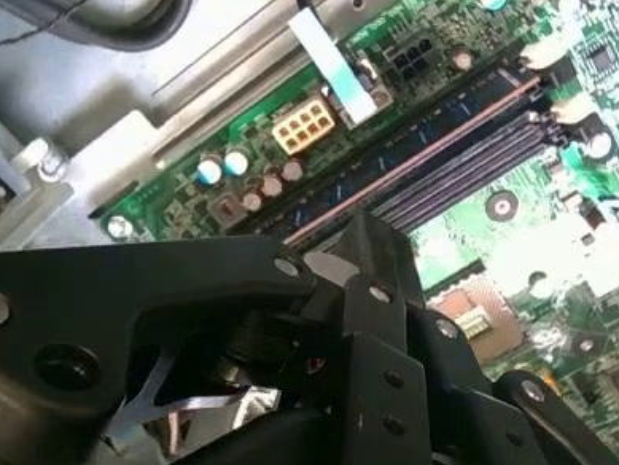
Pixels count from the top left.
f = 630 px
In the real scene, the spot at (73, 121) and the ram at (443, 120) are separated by 0.131 m, point to point.
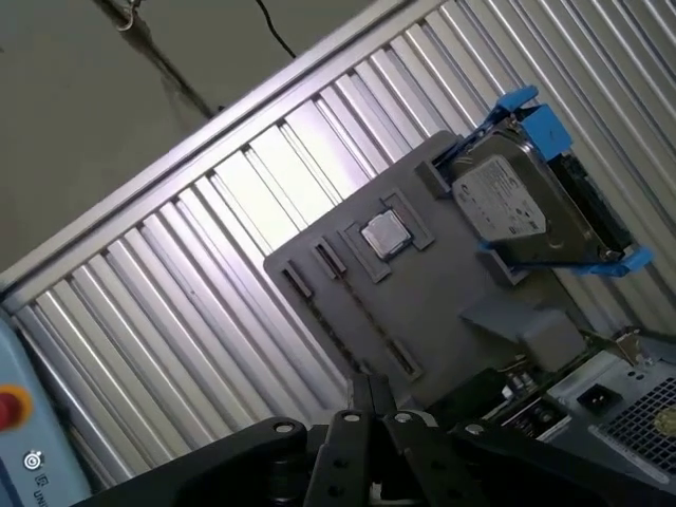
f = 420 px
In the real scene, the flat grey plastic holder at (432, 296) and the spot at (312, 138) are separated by 0.178 m, point to point.
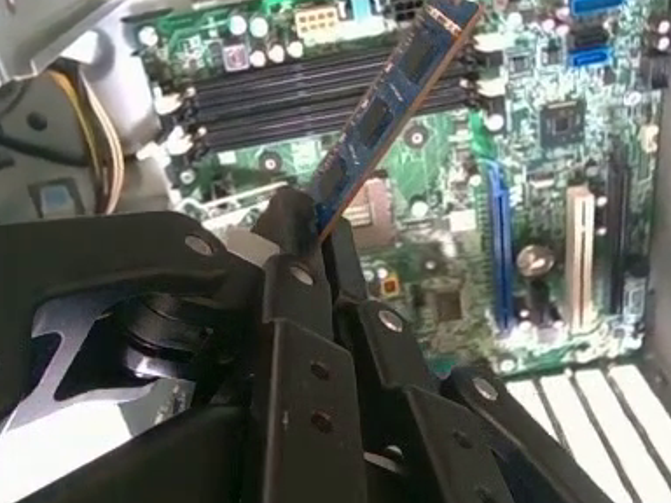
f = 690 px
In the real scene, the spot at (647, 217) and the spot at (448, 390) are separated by 0.308 m, point to point.
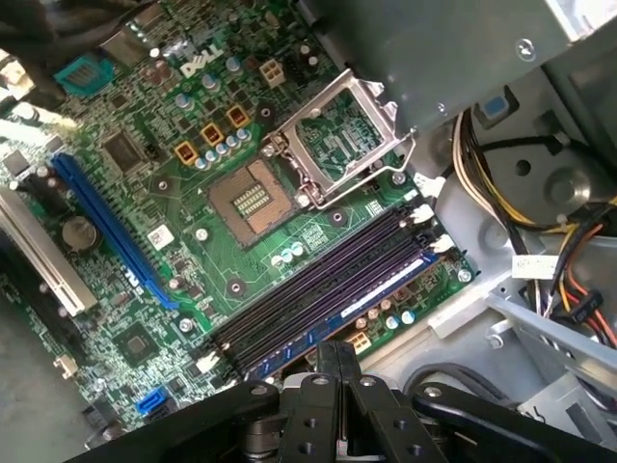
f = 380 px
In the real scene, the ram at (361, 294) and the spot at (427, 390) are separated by 0.114 m, point to point.
